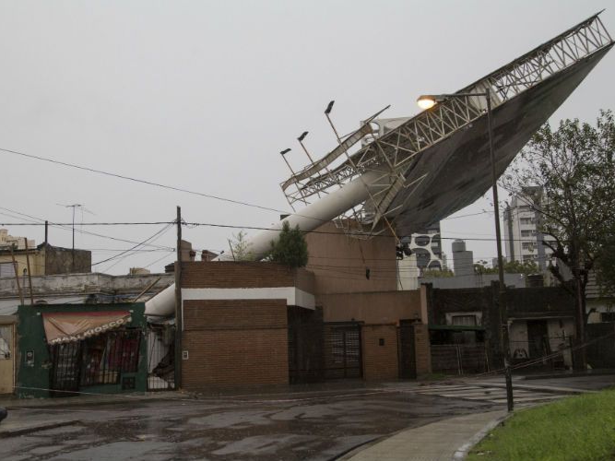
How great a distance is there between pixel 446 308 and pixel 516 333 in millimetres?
4639

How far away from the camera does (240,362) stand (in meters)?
28.0

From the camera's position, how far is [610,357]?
35.3 m

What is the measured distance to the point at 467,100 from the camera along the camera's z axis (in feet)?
109

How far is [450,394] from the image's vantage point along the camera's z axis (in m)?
22.2

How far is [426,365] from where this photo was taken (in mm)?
30924

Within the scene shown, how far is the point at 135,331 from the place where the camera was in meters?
26.0

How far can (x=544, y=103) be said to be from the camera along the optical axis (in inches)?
1438

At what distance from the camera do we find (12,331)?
80.9 feet

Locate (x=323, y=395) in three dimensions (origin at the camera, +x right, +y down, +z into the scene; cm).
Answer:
(54, 569, 2332)

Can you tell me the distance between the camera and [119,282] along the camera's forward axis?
141 ft

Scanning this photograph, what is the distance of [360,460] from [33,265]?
47.1m

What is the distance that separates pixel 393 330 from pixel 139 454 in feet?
71.2

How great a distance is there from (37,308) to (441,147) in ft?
67.1

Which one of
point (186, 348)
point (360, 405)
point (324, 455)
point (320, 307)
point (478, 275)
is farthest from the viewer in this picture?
point (478, 275)

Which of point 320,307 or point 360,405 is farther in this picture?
point 320,307

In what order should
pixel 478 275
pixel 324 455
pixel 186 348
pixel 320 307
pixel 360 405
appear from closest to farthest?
pixel 324 455, pixel 360 405, pixel 186 348, pixel 320 307, pixel 478 275

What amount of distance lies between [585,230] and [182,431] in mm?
24321

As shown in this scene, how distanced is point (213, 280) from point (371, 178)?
40.7ft

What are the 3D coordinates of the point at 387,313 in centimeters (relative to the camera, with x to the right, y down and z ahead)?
(432, 444, 3653)

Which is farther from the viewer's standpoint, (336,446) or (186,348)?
(186,348)

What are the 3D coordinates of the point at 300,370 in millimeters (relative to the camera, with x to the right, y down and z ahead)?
(-325, 6144, 29827)

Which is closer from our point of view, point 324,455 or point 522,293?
point 324,455
